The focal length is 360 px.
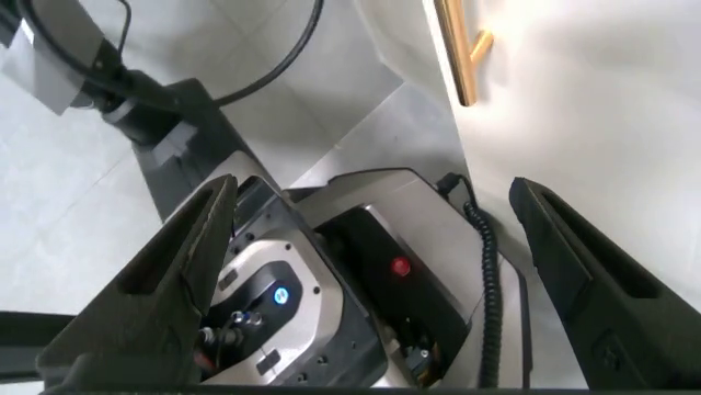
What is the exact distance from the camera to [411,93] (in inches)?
38.58

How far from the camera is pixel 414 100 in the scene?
969 millimetres
